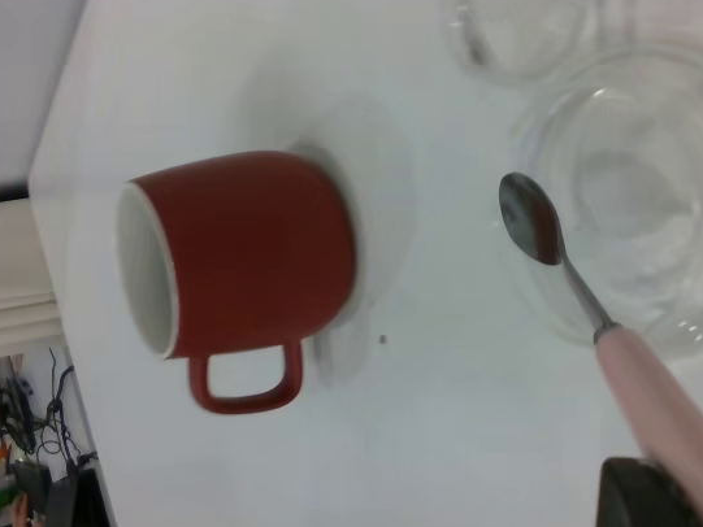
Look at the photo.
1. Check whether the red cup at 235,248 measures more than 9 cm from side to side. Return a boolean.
True
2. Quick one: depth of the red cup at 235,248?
32.2 cm.
